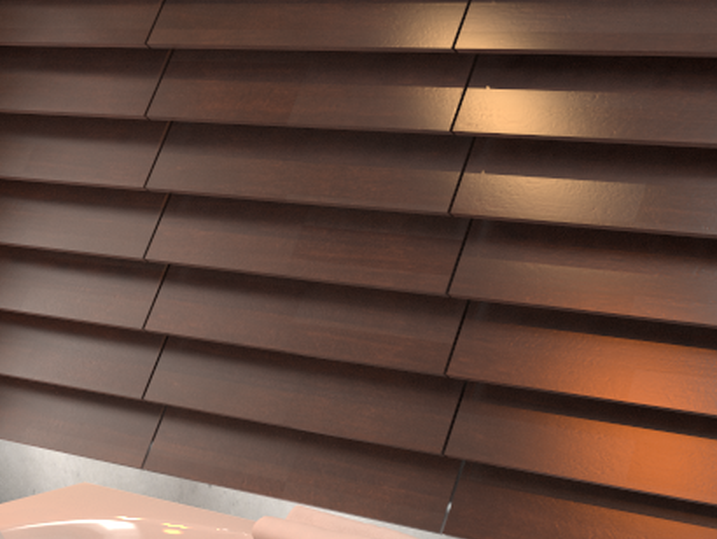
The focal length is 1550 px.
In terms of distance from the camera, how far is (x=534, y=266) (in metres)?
3.51

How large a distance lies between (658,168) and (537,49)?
1.24ft

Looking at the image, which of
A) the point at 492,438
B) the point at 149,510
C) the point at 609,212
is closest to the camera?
the point at 149,510

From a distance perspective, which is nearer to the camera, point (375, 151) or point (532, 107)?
point (532, 107)

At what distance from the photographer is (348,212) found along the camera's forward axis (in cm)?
389

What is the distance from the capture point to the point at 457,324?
3678mm

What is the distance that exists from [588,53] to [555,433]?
0.86 m

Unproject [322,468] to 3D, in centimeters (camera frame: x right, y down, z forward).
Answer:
(-9, 50, 395)

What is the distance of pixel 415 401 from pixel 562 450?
43 cm

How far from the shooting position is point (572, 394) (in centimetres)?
343

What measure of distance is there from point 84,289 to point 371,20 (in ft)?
4.06

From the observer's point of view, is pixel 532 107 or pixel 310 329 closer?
pixel 532 107

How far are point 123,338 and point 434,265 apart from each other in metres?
1.12

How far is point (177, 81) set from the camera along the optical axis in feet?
13.6

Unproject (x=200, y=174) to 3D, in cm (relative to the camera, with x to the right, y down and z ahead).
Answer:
(-41, -25, 409)

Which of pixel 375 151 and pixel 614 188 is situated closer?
pixel 614 188

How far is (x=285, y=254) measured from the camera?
12.9 feet

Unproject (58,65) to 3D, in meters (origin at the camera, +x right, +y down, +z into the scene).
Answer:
(-0.84, -0.58, 4.46)

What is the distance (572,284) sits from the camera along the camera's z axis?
3.43 meters

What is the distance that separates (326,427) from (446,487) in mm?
352

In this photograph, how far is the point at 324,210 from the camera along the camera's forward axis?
394 centimetres

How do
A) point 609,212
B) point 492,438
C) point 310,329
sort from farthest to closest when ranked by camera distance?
point 310,329 → point 492,438 → point 609,212

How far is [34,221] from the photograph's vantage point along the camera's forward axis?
4.52 metres
